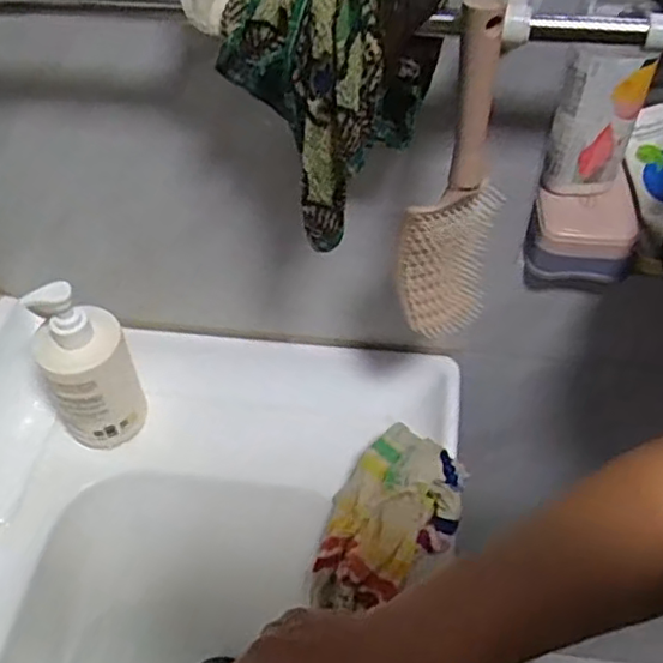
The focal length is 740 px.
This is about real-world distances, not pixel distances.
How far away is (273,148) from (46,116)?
0.199 metres

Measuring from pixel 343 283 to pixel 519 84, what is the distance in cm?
25.4

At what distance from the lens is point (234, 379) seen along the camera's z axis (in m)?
0.757

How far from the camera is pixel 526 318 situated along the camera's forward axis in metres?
0.707

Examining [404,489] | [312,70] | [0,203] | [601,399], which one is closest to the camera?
[312,70]

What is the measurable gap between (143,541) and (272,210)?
1.087 ft

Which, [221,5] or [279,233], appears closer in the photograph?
[221,5]

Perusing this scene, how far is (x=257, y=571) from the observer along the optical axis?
2.351 feet

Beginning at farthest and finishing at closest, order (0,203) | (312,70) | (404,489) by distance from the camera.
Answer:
(0,203) > (404,489) > (312,70)

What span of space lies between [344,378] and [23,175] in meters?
0.358

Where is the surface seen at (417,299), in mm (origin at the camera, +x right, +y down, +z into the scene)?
(66, -25, 574)

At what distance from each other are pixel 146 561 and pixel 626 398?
520mm

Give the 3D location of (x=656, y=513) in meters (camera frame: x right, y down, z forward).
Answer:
(0.168, 0.094, 0.384)

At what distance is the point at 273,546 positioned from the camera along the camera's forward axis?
28.29 inches

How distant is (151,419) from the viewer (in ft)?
2.415

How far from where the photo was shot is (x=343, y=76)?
43.4 centimetres

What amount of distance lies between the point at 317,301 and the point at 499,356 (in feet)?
0.633

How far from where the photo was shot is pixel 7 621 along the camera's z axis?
60.9cm

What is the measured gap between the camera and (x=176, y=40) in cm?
53.4

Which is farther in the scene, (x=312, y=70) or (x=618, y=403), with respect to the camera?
(x=618, y=403)

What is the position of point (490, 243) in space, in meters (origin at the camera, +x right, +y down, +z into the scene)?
(0.134, -0.073, 0.629)

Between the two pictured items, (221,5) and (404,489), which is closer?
(221,5)

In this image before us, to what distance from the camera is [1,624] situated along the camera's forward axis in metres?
0.605
